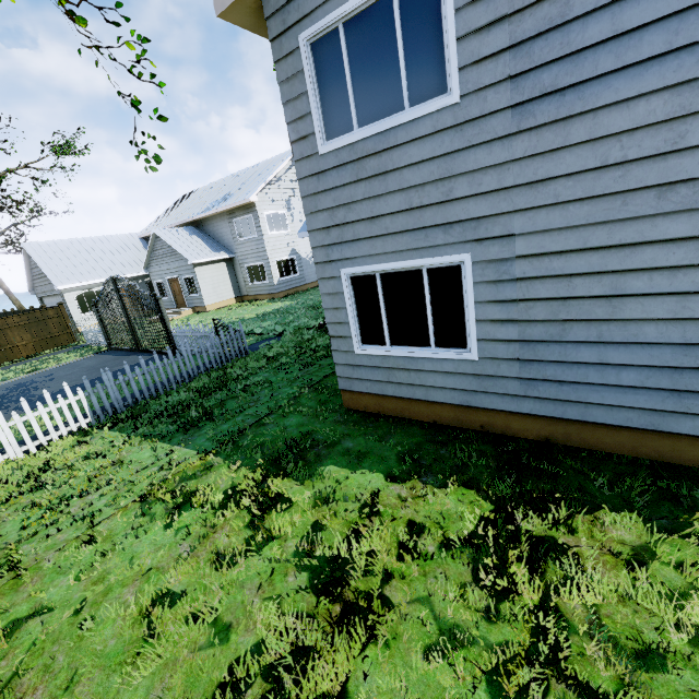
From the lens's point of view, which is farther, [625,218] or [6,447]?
[6,447]

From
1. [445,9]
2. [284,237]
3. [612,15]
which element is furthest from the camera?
[284,237]

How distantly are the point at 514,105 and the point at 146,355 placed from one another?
625 inches

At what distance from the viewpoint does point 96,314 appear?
17.5 m

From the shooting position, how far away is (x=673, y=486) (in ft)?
11.6

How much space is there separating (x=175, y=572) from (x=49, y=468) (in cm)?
474

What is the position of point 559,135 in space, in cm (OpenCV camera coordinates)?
(205, -208, 341)

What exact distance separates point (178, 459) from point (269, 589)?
132 inches

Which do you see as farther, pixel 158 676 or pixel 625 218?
pixel 625 218

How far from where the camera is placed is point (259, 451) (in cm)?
555

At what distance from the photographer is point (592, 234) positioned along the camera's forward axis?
11.6 ft

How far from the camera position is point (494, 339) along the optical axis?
4.44 m

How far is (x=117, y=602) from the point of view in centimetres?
332

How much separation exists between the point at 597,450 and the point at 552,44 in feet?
14.2

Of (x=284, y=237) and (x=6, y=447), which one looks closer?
(x=6, y=447)

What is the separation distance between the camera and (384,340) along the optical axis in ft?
18.0

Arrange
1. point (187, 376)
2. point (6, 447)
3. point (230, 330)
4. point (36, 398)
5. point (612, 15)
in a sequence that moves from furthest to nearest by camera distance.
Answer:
point (36, 398), point (230, 330), point (187, 376), point (6, 447), point (612, 15)

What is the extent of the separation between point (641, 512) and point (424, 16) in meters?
5.53

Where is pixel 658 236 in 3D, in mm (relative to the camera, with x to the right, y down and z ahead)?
(2871, -1052, 3252)

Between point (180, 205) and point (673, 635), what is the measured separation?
35305 mm

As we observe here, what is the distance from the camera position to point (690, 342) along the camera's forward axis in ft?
11.1

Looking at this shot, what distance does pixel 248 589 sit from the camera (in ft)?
11.0

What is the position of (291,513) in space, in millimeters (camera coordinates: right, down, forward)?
(-701, 1971, 4191)
